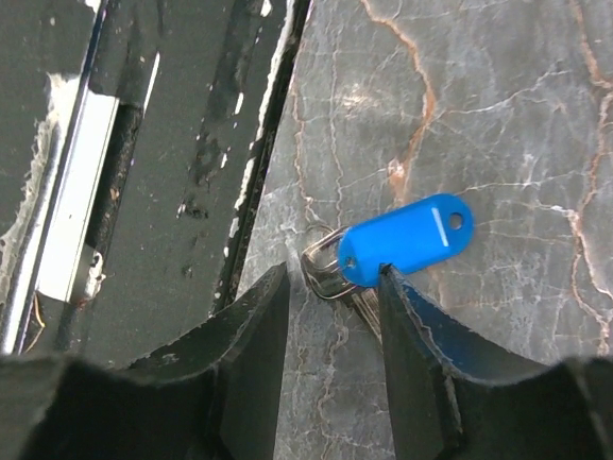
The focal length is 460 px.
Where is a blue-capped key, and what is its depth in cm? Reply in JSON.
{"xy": [420, 234], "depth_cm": 14.9}
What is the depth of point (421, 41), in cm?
15.8
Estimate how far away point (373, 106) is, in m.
0.157
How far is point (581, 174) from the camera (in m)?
0.163
